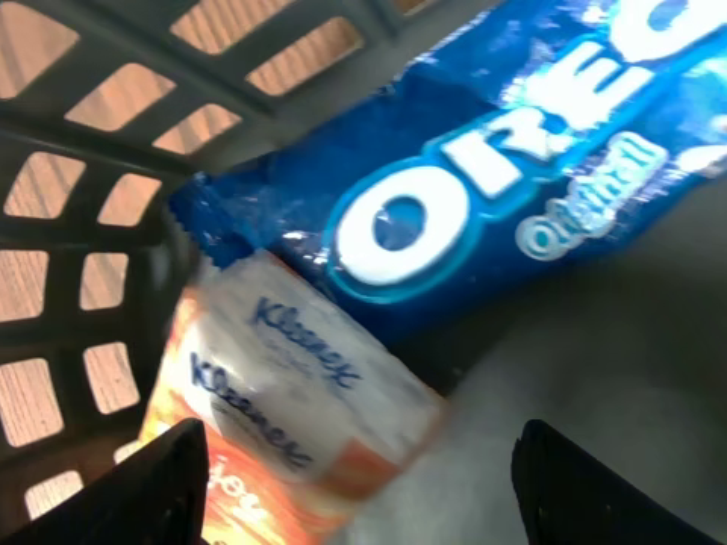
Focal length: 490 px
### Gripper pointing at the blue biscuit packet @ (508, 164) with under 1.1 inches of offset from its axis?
no

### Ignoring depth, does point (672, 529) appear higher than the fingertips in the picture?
no

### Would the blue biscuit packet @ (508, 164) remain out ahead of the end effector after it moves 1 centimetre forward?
yes

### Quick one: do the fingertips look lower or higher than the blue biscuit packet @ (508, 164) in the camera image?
lower

